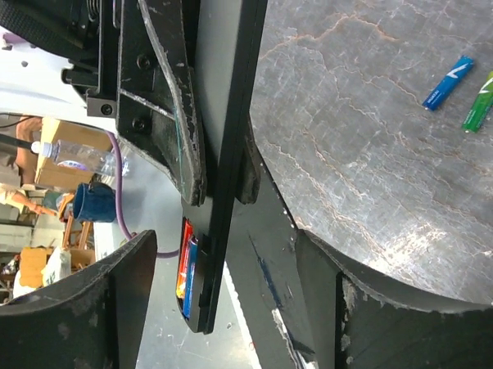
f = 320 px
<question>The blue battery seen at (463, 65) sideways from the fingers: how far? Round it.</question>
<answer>right 0.18 meters</answer>
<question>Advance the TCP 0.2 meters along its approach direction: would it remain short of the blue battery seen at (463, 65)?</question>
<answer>no</answer>
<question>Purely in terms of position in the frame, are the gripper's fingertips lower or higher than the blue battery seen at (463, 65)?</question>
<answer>lower</answer>
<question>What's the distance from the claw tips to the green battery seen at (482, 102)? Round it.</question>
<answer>0.21 meters</answer>
